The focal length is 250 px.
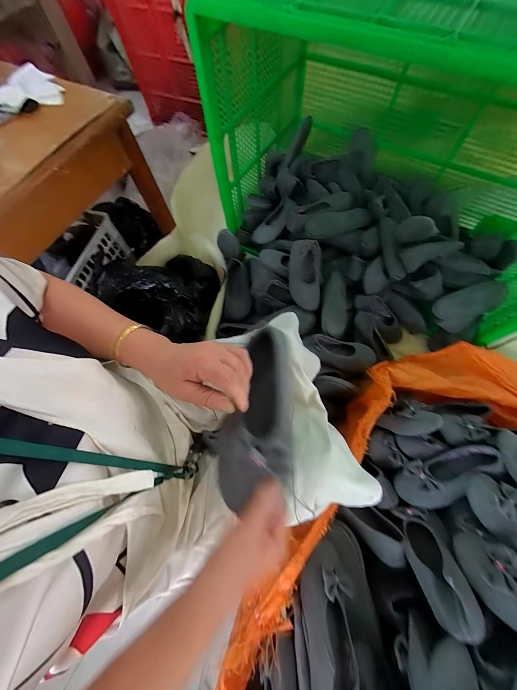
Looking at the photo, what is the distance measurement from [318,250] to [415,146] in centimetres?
65.6

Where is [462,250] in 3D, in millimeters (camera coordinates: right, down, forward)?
(700, -324, 847)

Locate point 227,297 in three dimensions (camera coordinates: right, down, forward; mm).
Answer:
(-113, -174, 904)

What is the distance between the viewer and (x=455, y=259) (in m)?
0.83

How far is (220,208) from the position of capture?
3.602ft

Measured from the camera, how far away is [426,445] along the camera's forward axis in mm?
605

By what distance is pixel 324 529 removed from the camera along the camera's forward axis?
0.48m

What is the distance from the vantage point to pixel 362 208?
878 millimetres

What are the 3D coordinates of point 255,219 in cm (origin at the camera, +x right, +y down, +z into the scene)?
(-1.1, -51.6, 101.6)

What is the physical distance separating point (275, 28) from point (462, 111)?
78.3cm

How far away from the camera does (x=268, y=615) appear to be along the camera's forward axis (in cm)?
42.1

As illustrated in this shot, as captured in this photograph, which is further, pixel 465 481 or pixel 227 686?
pixel 465 481

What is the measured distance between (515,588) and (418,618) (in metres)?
0.17

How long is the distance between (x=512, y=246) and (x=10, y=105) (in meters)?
1.38

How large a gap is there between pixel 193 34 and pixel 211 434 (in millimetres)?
868

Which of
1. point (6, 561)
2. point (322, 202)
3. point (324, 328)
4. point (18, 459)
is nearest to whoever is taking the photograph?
point (6, 561)

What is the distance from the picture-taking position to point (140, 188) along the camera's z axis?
0.71 metres

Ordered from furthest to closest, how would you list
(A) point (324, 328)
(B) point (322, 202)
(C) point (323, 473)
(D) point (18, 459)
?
(B) point (322, 202) > (A) point (324, 328) > (C) point (323, 473) > (D) point (18, 459)

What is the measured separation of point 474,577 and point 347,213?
97.6cm

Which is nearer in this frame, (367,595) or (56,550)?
(56,550)

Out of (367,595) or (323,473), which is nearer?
(323,473)

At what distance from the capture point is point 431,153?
958 millimetres

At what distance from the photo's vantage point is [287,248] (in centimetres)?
93.2
